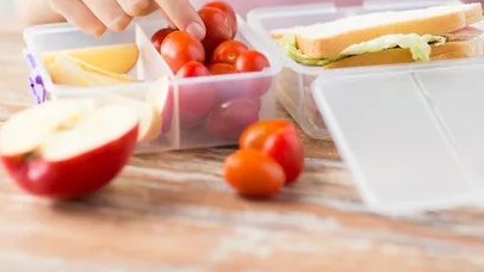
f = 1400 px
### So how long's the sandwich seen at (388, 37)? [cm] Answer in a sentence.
The longest visible dimension of the sandwich seen at (388, 37) is 12 cm.

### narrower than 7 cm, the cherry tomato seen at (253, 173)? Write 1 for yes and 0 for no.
1

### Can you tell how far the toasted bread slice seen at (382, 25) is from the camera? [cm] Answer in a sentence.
Relative to the camera, the toasted bread slice seen at (382, 25) sits at a depth of 82 cm.

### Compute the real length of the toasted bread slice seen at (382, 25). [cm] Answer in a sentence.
The real-world length of the toasted bread slice seen at (382, 25) comes to approximately 12 cm.

